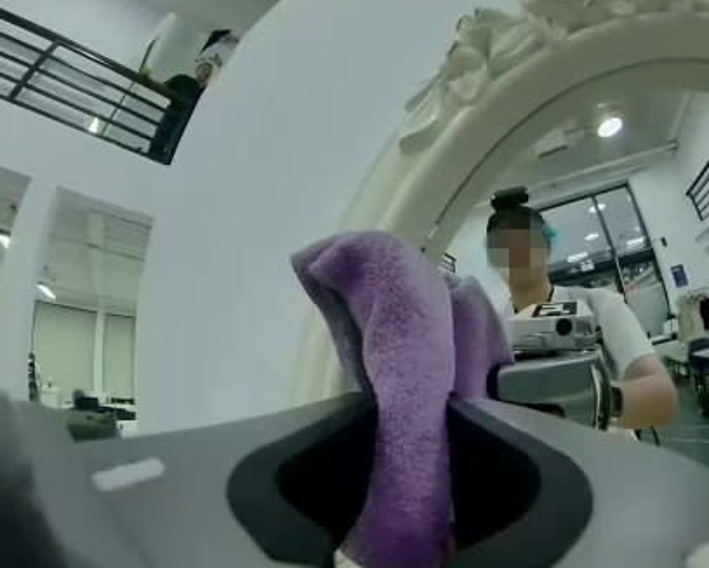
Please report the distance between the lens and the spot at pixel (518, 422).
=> 6.8 centimeters.
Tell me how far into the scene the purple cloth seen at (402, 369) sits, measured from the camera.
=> 10.0 centimeters.
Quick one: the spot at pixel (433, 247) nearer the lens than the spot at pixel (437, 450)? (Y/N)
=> N.
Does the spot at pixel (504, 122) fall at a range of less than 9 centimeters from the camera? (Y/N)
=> N.
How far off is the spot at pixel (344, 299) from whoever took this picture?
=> 12.5 centimeters.
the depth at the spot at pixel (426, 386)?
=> 9.6 centimeters.
